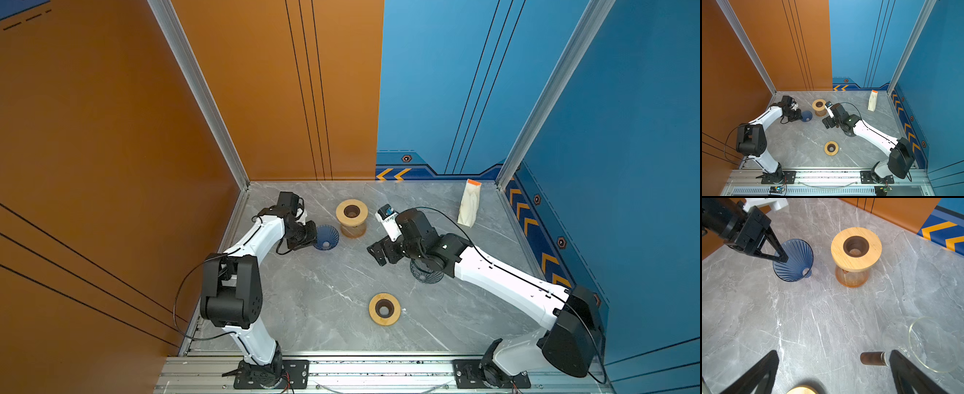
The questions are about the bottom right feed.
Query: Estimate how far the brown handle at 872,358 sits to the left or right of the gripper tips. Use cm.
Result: right by 7.0
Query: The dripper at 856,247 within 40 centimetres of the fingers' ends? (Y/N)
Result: Y.
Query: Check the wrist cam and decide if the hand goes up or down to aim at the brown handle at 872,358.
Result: down
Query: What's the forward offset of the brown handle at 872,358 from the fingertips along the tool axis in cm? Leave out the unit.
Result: 6.8
